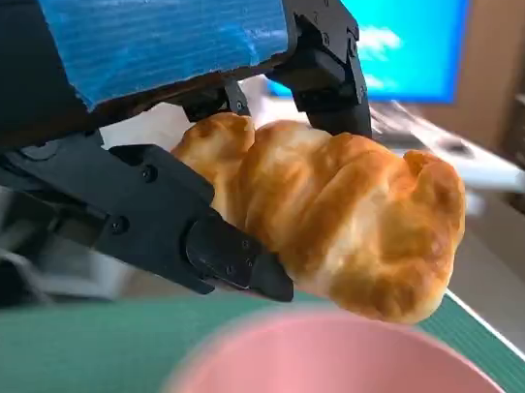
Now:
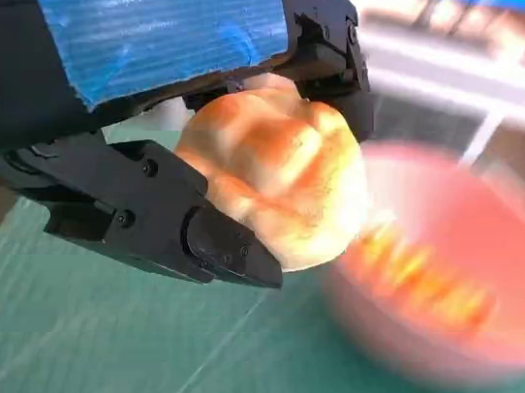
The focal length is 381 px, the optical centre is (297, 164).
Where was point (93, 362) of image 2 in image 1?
out of view
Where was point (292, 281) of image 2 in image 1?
out of view
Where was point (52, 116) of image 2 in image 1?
on the gripper
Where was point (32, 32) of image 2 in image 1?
on the gripper
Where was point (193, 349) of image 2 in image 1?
out of view
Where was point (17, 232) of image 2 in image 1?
out of view
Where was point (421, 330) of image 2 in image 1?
out of view
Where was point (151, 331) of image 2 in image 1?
out of view
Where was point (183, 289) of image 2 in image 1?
out of view
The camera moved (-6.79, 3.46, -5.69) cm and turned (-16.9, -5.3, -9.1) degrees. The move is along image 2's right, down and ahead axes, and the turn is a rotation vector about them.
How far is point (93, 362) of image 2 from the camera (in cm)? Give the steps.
Match in image 1: out of view, so can't triangulate
Estimated depth ≈ 22.8 cm
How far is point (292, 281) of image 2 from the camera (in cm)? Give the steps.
Match in image 1: out of view, so can't triangulate
Estimated depth ≈ 31.6 cm
